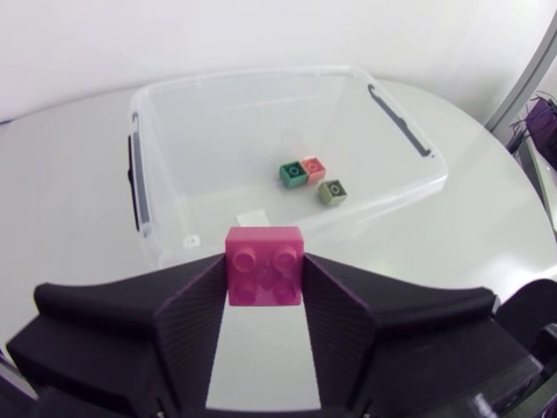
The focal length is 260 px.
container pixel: 142,174
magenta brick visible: true
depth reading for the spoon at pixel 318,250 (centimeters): spoon not found
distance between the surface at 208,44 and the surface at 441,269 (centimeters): 60.9
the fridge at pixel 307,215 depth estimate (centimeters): no fridge in this image
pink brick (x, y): 311,166
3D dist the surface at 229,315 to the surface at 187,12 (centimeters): 51.4
